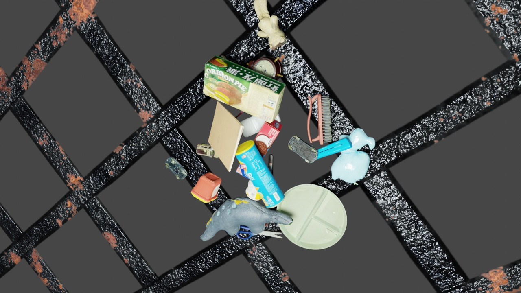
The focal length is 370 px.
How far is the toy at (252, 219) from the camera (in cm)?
125.7
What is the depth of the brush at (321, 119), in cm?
110.3
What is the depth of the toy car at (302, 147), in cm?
115.5
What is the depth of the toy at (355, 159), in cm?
110.9
